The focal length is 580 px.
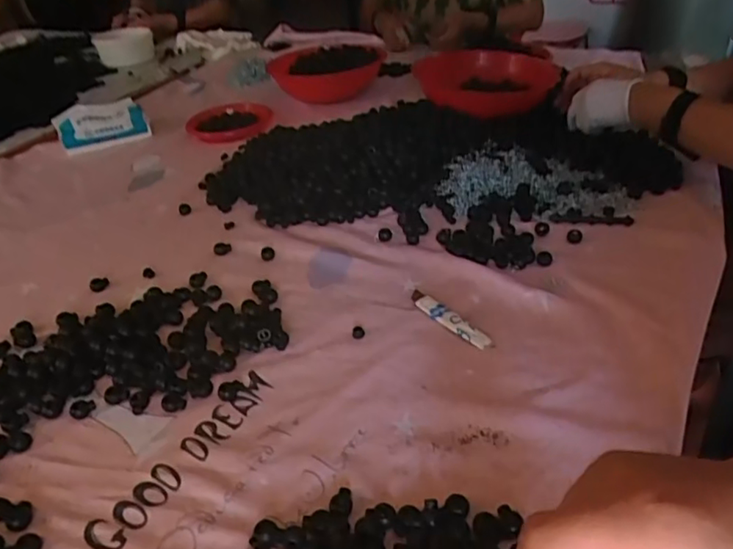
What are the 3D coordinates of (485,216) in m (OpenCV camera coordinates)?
(0.151, -0.074, 0.736)

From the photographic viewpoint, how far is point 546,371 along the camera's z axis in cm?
53.7

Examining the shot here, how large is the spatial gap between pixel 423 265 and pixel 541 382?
0.677 feet

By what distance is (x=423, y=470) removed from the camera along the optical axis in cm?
46.4

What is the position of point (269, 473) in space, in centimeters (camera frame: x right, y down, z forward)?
(-7.9, 16.2, 47.2)

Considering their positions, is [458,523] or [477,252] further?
[477,252]

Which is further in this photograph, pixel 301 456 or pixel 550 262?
pixel 550 262

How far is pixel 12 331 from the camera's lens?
0.637 meters

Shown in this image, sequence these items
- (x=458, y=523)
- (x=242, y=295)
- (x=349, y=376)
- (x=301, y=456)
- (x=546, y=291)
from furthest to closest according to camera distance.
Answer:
(x=242, y=295)
(x=546, y=291)
(x=349, y=376)
(x=301, y=456)
(x=458, y=523)

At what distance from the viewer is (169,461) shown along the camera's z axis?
0.492 meters

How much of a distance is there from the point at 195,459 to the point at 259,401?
7.8 centimetres

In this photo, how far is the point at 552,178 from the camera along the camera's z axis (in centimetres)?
75.9

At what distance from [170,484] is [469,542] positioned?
0.243 metres

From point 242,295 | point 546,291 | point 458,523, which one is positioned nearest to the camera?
point 458,523

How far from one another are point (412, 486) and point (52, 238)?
605mm

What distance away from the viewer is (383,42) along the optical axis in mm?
1411

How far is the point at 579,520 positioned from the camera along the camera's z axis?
231 millimetres

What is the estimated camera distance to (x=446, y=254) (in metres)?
0.679

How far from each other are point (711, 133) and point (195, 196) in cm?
70.7

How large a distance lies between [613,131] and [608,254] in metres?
0.294

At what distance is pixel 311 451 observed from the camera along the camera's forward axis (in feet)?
1.589

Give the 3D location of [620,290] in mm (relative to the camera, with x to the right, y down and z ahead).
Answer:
(267, 17, 609)

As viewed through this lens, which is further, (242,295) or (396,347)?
(242,295)
